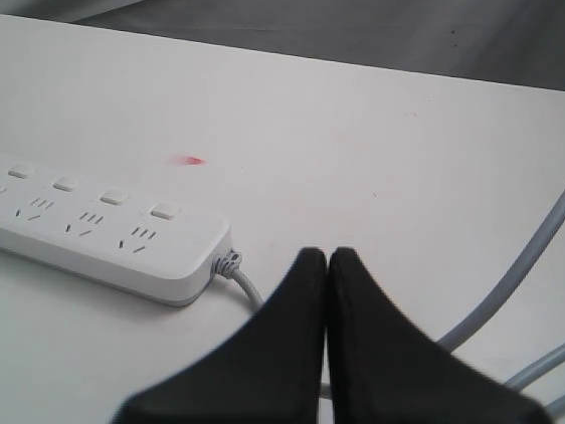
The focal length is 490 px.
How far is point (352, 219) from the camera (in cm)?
41.4
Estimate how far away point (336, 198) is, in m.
0.436
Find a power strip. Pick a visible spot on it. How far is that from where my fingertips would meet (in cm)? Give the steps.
Where the fingertips would meet: at (327, 308), depth: about 12.0 cm
Power strip: at (142, 245), depth: about 33.1 cm
Forward = object depth - fingertip depth = 33.1 - 12.0 = 21.1 cm
Right of the fingertips: about -12.0 cm
Down from the fingertips: about 1.7 cm
Distance = sqrt(forward^2 + right^2 + down^2) = sqrt(21.1^2 + (-12.0)^2 + 1.7^2) = 24.3 cm
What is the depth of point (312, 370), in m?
0.066
